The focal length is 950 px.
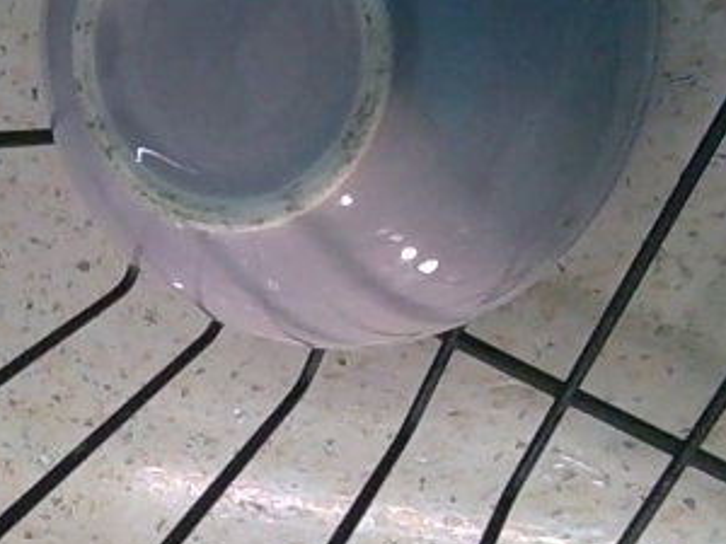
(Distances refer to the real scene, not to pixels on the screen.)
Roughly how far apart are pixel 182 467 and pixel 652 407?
0.122m

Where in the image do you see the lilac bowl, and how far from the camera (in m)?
(364, 42), 0.129 m

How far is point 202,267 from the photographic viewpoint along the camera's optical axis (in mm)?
154

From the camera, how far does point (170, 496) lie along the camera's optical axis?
26.1 cm

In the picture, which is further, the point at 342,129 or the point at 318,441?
the point at 318,441

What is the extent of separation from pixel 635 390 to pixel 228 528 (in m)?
0.113

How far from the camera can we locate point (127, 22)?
13.9cm

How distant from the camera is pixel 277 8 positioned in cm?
13.1

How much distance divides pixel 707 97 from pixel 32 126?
0.540ft

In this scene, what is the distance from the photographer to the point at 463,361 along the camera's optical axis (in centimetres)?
23.0

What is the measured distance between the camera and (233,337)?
24.6cm

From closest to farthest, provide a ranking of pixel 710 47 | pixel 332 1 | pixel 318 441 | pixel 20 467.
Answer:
pixel 332 1
pixel 710 47
pixel 318 441
pixel 20 467

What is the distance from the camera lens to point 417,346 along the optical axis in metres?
0.232

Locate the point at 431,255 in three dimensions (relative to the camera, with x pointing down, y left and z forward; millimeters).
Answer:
(-2, -10, 143)

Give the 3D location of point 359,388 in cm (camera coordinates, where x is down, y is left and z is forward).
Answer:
(2.9, 0.1, 23.9)

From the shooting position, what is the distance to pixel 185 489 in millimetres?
259

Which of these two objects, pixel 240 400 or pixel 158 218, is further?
pixel 240 400

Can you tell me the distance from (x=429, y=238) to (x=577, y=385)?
8.2 cm
